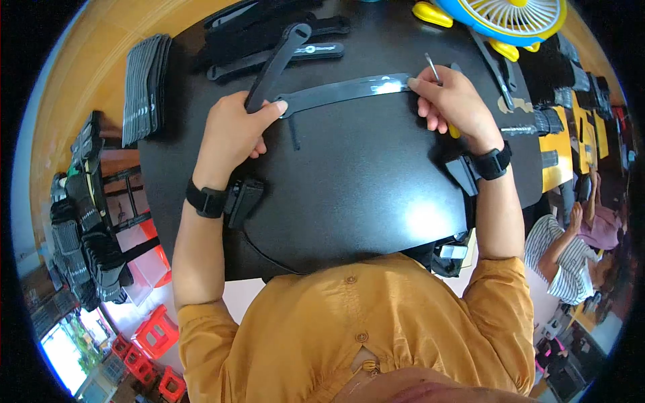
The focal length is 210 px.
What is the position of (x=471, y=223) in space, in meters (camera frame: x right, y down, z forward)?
(0.235, 0.026, 0.275)

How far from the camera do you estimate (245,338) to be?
7.89 inches

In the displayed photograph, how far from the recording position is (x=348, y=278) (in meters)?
0.26

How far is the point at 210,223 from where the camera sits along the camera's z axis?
231 millimetres

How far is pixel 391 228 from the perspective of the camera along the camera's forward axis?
28.7cm

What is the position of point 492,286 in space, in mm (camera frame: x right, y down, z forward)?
(236, 114, 207)

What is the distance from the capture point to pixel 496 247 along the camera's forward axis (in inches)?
9.23

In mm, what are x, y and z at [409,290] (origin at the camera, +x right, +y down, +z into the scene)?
(105, 106, 233)

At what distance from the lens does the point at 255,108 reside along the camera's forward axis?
21.3 cm

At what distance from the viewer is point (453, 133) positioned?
0.797 ft

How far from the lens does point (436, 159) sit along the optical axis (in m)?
0.27

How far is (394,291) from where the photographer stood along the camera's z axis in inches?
8.82
